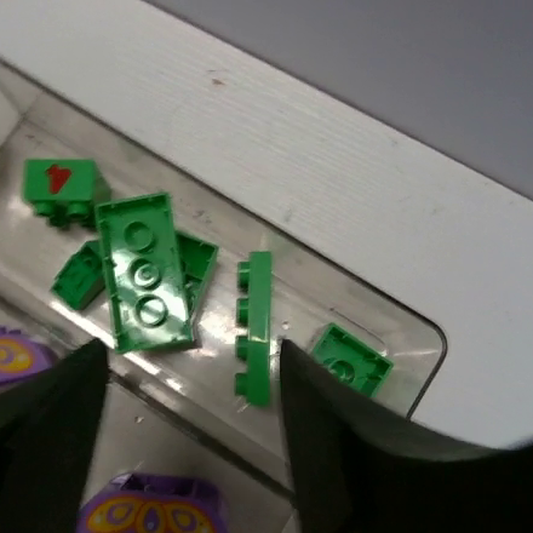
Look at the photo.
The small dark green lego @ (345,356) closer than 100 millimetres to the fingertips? yes
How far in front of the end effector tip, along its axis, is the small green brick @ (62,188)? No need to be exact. 9 centimetres
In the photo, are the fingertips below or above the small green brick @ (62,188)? below
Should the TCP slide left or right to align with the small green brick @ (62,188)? left
